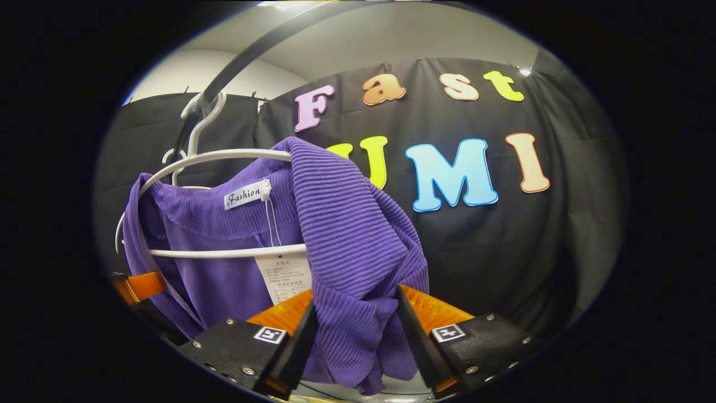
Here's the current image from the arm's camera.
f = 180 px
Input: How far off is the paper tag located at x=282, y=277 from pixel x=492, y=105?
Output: about 106.8 cm
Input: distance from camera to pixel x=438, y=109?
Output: about 69.0 cm
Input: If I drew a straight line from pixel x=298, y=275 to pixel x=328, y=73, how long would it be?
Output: about 360.2 cm
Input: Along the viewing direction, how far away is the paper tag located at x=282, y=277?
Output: about 14.0 cm
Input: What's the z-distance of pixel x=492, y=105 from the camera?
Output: about 56.5 cm
